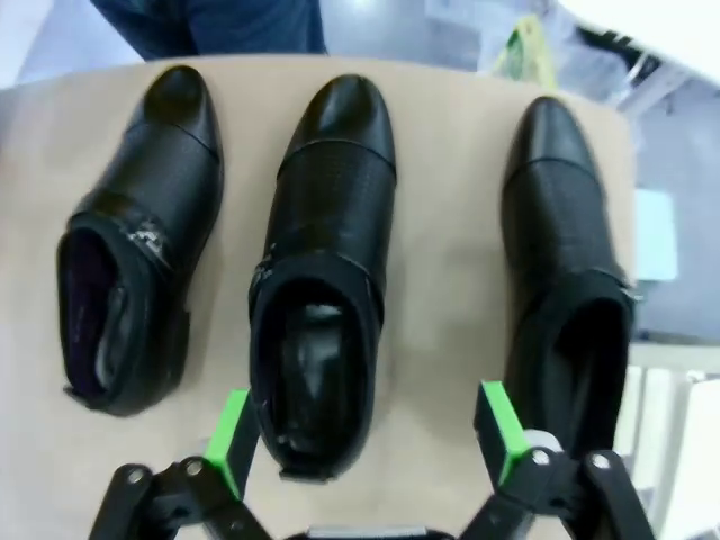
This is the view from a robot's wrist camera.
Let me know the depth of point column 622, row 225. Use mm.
290 mm.
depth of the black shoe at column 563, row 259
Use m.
0.21 m.
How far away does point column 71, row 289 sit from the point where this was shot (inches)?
9 in.
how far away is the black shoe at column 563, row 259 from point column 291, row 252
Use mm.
150 mm.
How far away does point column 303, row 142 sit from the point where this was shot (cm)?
26 cm.
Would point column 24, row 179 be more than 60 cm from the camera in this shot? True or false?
False.
